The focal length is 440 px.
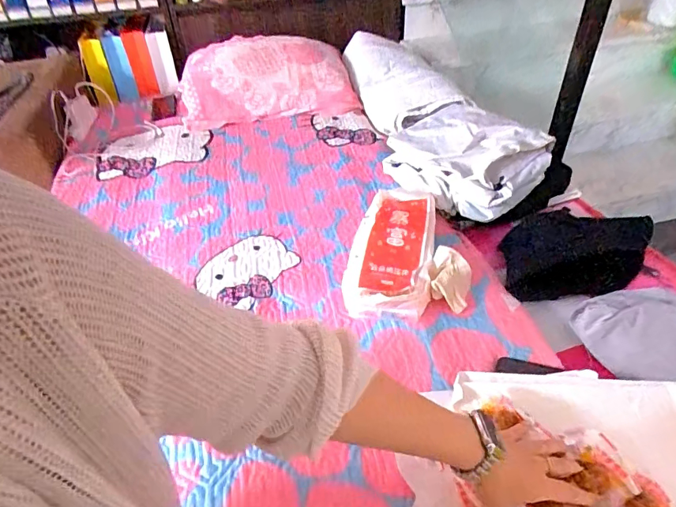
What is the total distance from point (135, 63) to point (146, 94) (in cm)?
9.4

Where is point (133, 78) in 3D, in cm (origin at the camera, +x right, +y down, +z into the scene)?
(-62.7, -53.5, 136.1)

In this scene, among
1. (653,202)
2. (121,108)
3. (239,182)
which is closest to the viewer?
(239,182)

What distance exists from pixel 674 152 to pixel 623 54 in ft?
1.302

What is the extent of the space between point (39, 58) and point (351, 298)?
1.270 metres

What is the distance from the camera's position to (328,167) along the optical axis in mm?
1052

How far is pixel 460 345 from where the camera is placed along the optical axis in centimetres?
67.5

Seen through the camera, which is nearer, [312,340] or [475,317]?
[312,340]

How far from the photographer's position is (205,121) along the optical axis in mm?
1228

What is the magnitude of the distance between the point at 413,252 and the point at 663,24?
4.881 ft

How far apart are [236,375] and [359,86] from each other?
46.01 inches

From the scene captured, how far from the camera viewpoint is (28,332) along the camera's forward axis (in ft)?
0.535

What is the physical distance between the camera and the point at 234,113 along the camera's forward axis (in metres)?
1.239

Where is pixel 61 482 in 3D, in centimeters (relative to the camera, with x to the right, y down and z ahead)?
(-11.4, 9.5, 18.4)

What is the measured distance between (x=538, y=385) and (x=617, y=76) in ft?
4.697

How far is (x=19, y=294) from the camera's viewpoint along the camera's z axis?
0.159 metres

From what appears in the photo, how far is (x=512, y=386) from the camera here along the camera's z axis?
1.974ft

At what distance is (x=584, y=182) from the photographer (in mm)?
1483

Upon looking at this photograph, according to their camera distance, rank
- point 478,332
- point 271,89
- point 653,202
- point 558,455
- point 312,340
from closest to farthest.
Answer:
point 312,340 < point 558,455 < point 478,332 < point 271,89 < point 653,202

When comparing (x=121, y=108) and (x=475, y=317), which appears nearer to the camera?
(x=475, y=317)

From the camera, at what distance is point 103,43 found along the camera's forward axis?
1.304 meters

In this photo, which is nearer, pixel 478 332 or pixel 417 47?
pixel 478 332

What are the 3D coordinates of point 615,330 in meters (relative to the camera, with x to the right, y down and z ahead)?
(0.423, 0.117, 0.677)
